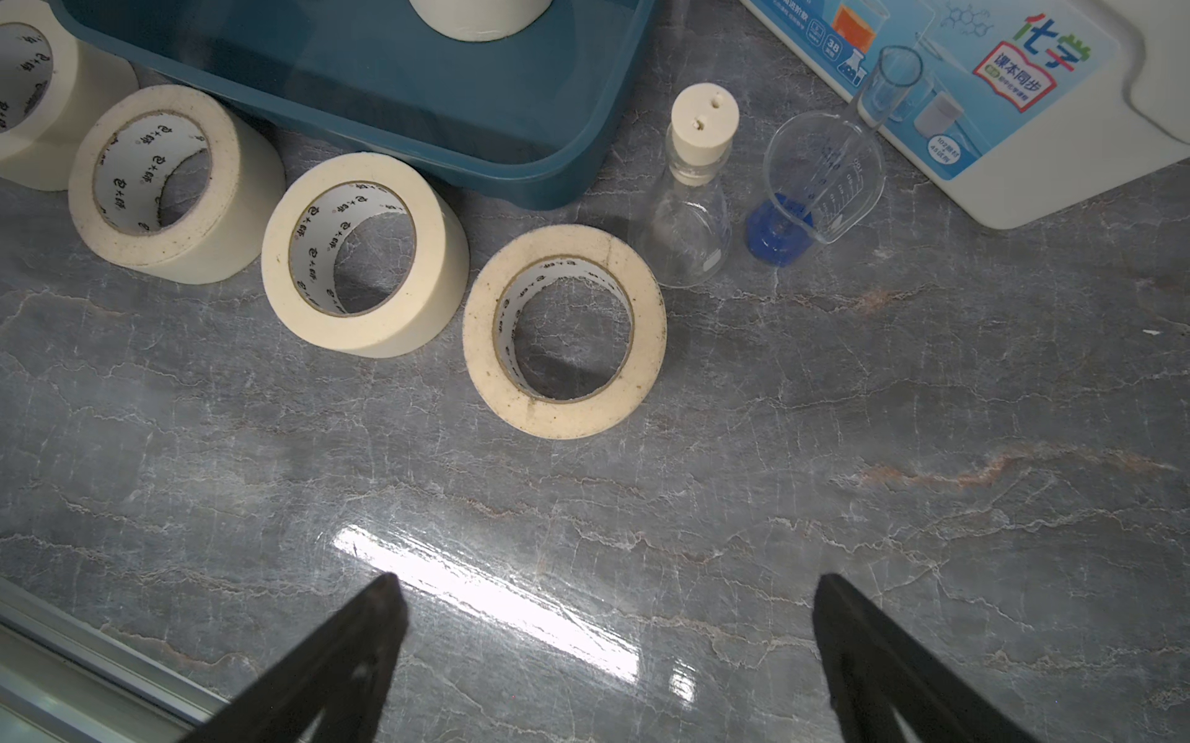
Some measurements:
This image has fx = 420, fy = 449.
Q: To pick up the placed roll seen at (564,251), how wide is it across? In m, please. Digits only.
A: 0.117
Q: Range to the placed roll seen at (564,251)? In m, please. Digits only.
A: 0.245
